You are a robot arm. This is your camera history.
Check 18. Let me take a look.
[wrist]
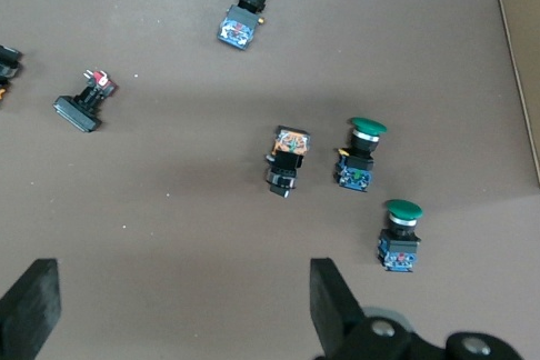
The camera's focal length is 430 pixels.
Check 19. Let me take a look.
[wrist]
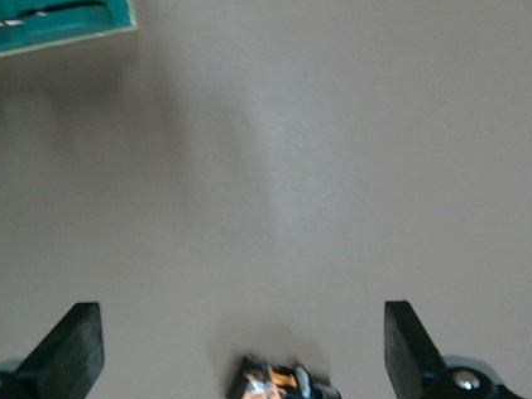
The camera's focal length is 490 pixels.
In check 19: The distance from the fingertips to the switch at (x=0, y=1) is 186 millimeters.
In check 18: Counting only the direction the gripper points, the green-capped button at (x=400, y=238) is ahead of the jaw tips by 314 millimeters.
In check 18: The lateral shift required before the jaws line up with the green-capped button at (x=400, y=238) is 231 millimeters to the right.
